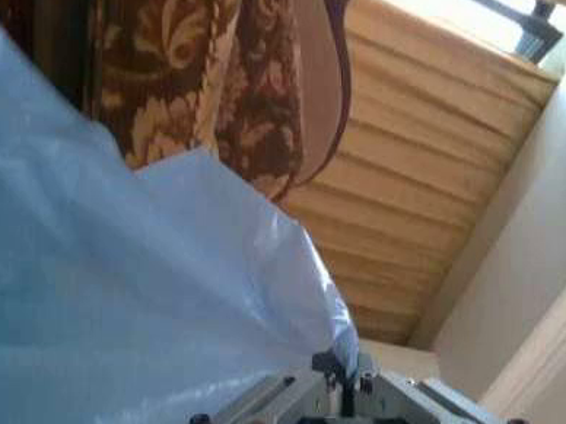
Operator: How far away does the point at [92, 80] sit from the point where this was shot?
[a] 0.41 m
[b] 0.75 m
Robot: [b] 0.75 m
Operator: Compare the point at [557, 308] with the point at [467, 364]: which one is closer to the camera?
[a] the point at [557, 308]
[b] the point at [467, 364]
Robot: [a] the point at [557, 308]
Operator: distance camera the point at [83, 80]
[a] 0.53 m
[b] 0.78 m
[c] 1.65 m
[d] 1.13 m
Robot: [b] 0.78 m
